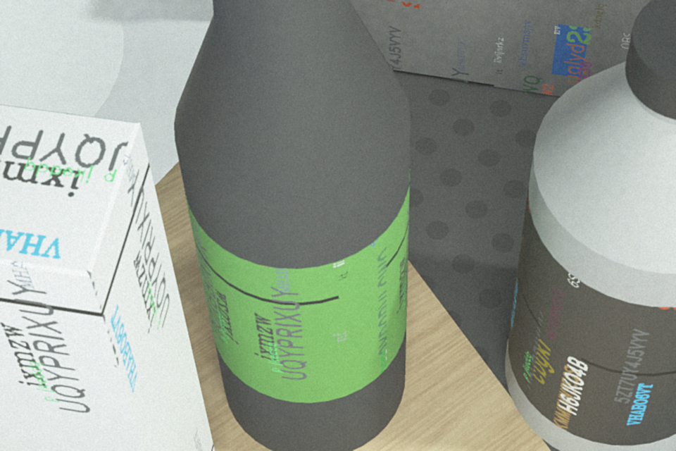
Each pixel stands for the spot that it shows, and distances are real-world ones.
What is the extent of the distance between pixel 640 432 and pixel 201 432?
0.132 metres

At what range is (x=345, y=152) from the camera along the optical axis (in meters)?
0.354

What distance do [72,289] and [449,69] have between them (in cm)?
27.5

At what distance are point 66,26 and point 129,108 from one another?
53 mm

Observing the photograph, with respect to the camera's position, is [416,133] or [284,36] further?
[416,133]

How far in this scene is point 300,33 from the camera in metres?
0.327

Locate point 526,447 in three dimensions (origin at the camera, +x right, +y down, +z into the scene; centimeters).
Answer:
(6.0, 7.1, 47.6)

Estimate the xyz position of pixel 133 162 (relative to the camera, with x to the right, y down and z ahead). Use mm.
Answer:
(-44, -13, 319)

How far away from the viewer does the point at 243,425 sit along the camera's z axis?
0.478 meters

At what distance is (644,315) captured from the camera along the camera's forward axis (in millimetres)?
393

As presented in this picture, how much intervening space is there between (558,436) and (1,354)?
0.653 ft

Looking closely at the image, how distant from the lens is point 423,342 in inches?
19.61

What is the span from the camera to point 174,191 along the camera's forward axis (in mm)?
535

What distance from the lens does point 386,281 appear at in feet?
1.334

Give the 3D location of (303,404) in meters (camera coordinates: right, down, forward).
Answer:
(-0.010, 0.053, 0.444)

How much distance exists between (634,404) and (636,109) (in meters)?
0.109

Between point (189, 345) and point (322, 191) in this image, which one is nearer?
point (322, 191)

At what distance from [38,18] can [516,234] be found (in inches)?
8.04

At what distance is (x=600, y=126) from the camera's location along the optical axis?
1.225 ft

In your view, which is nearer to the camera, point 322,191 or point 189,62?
point 322,191

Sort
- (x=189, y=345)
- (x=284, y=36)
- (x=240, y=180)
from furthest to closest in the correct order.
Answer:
1. (x=189, y=345)
2. (x=240, y=180)
3. (x=284, y=36)

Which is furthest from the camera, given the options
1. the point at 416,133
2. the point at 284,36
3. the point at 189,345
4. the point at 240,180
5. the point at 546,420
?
the point at 416,133

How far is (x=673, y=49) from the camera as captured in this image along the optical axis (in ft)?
1.147
